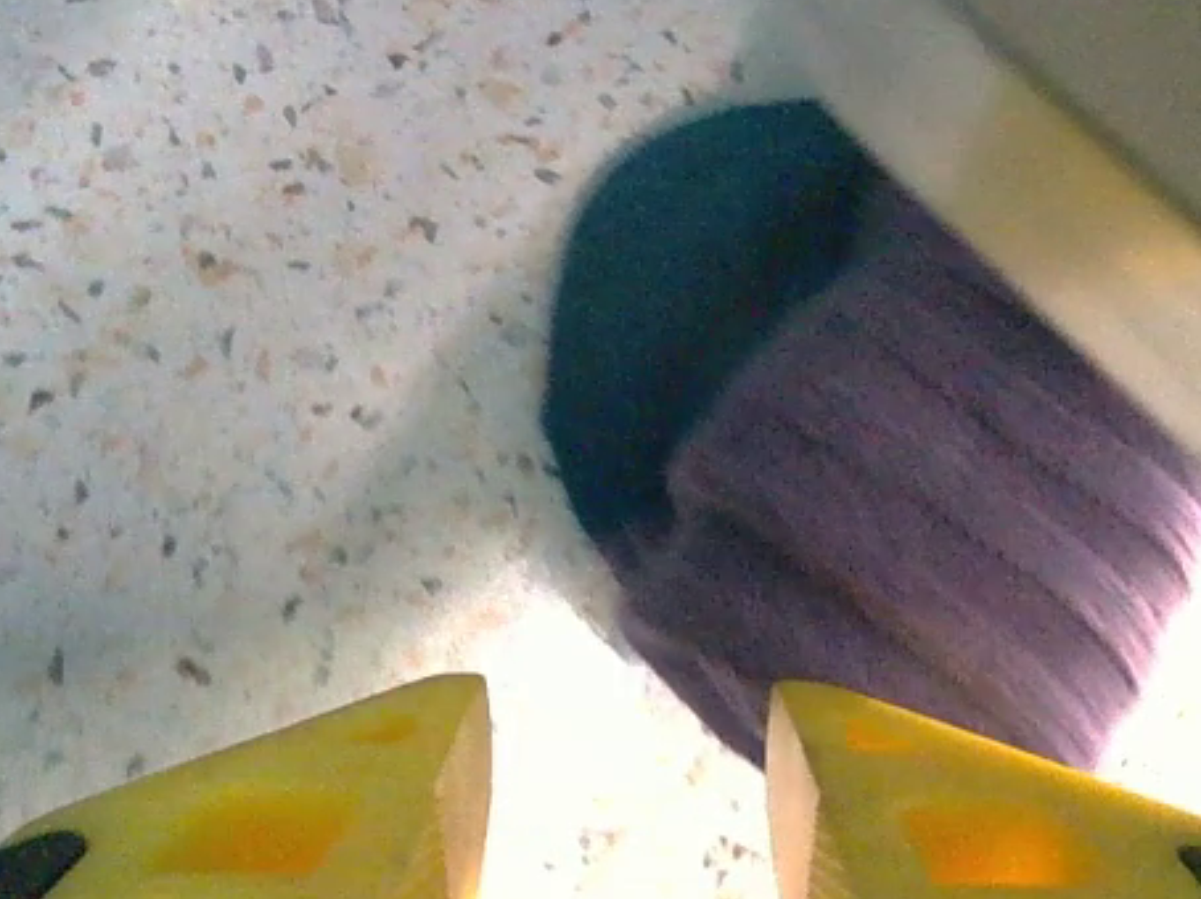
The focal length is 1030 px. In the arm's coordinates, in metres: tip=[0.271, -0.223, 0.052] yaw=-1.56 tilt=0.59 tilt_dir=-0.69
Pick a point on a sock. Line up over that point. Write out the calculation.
Sock: pixel (932, 493)
Spot straight below the gripper: (498, 612)
Offset right in the picture ~ 0.029 m
Offset up in the picture ~ 0.022 m
Picture right, in the arm's axes = (cos(yaw), sin(yaw)) = (cos(-1.56), sin(-1.56)) = (0.011, -1.000)
Picture up, in the arm's axes = (-sin(yaw), cos(yaw)) = (1.000, 0.011)
Move = offset right * picture right + offset up * picture up = 0.029 * (0.011, -1.000) + 0.022 * (1.000, 0.011) = (0.022, -0.029) m
Target = tip + move = (0.271, -0.223) + (0.022, -0.029) = (0.293, -0.252) m
Distance to move = sqrt(0.022**2 + (-0.029)**2) = 0.036 m
Lined up before moving (within 0.02 m)? 0.036 >= 0.02, so no
